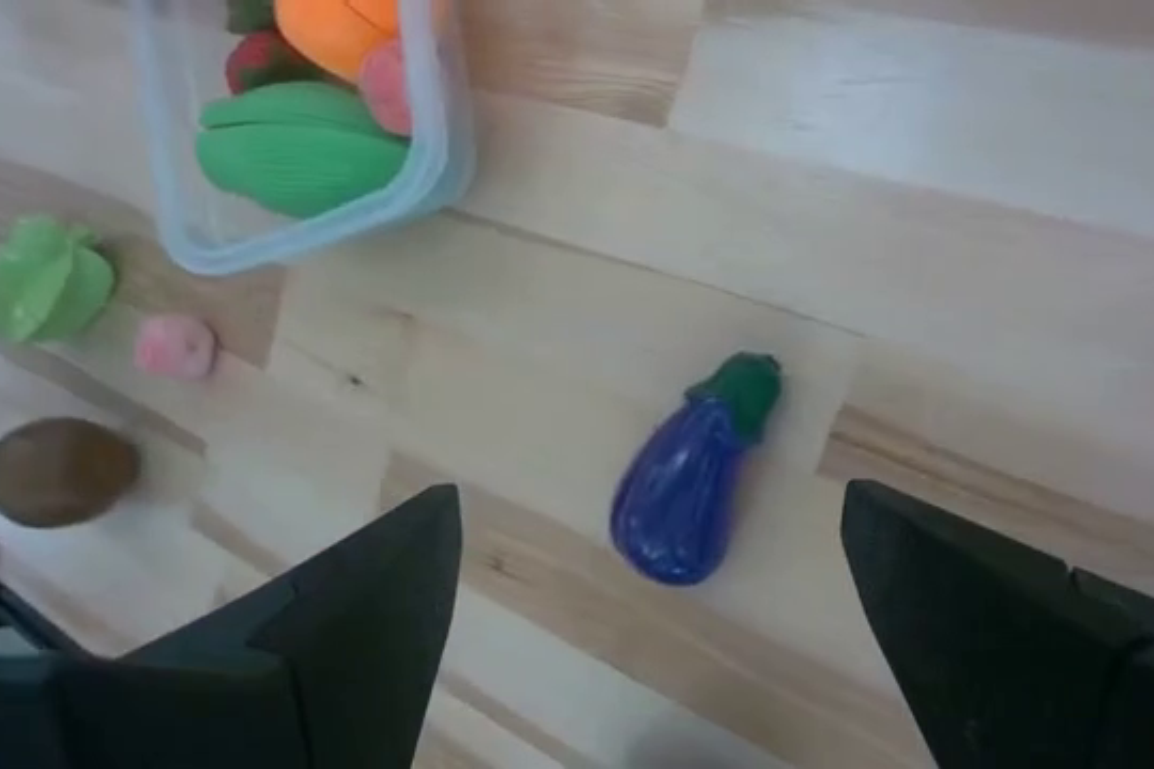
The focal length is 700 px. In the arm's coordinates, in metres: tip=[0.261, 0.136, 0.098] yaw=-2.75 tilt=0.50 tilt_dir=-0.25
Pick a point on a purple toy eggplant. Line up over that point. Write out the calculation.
Purple toy eggplant: pixel (674, 498)
Spot straight below the gripper: (764, 433)
Error right in the picture ≈ -0.023 m
Error up in the picture ≈ -0.019 m
Picture right, in the arm's axes = (cos(yaw), sin(yaw)) = (cos(-2.75), sin(-2.75)) = (-0.924, -0.382)
Picture up, in the arm's axes = (-sin(yaw), cos(yaw)) = (0.382, -0.924)
Move = error right · picture right + error up · picture up = -0.023 · (-0.924, -0.382) + (-0.019) · (0.382, -0.924) = (0.014, 0.026) m
Target = tip + move = (0.261, 0.136) + (0.014, 0.026) = (0.275, 0.162) m
Distance to move = √(0.014² + 0.026²) = 0.030 m
Already lined up (within 0.02 m)? 0.030 ≥ 0.02, so no
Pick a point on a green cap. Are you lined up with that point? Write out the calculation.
Green cap: pixel (744, 383)
Spot straight below the gripper: (764, 433)
Error right in the picture ≈ -0.006 m
Error up in the picture ≈ 0.014 m
Picture right, in the arm's axes = (cos(yaw), sin(yaw)) = (cos(-2.75), sin(-2.75)) = (-0.924, -0.382)
Picture up, in the arm's axes = (-sin(yaw), cos(yaw)) = (0.382, -0.924)
Move = error right · picture right + error up · picture up = -0.006 · (-0.924, -0.382) + 0.014 · (0.382, -0.924) = (0.011, -0.011) m
Target = tip + move = (0.261, 0.136) + (0.011, -0.011) = (0.272, 0.125) m
Distance to move = √(0.011² + (-0.011)²) = 0.016 m
Lined up (within 0.02 m)? 0.016 < 0.02, so yes
